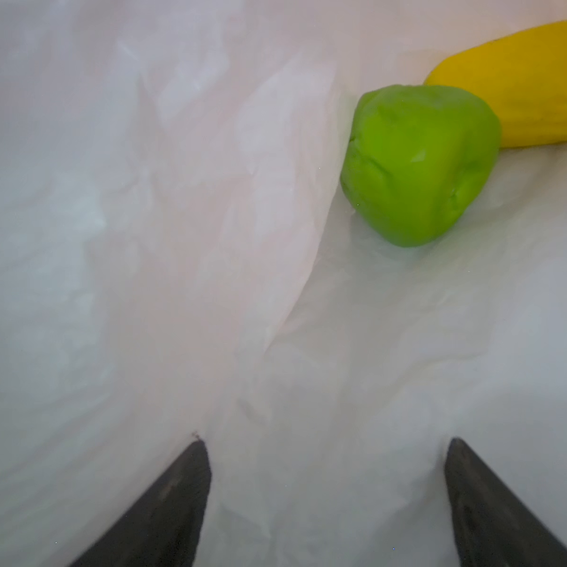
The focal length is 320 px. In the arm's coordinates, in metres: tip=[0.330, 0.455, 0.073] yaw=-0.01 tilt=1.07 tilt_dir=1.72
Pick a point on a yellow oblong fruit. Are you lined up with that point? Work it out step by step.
Yellow oblong fruit: at (566, 83)
Spot straight below the gripper: (355, 470)
Error right in the image ≈ 0.123 m
Error up in the image ≈ 0.148 m
Image right, in the arm's axes = (cos(yaw), sin(yaw)) = (cos(-0.01), sin(-0.01)) = (1.000, -0.010)
Image up, in the arm's axes = (-sin(yaw), cos(yaw)) = (0.010, 1.000)
Move = error right × image right + error up × image up = 0.123 × (1.000, -0.010) + 0.148 × (0.010, 1.000) = (0.124, 0.147) m
New position = tip + move = (0.330, 0.455) + (0.124, 0.147) = (0.454, 0.602) m
Length of the move = √(0.124² + 0.147²) = 0.192 m
Lined up (within 0.02 m)? 0.192 ≥ 0.02, so no
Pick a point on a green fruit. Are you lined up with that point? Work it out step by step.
Green fruit: at (417, 167)
Spot straight below the gripper: (355, 470)
Error right in the image ≈ 0.045 m
Error up in the image ≈ 0.101 m
Image right, in the arm's axes = (cos(yaw), sin(yaw)) = (cos(-0.01), sin(-0.01)) = (1.000, -0.010)
Image up, in the arm's axes = (-sin(yaw), cos(yaw)) = (0.010, 1.000)
Move = error right × image right + error up × image up = 0.045 × (1.000, -0.010) + 0.101 × (0.010, 1.000) = (0.046, 0.101) m
New position = tip + move = (0.330, 0.455) + (0.046, 0.101) = (0.376, 0.556) m
Length of the move = √(0.046² + 0.101²) = 0.111 m
Lined up (within 0.02 m)? 0.111 ≥ 0.02, so no
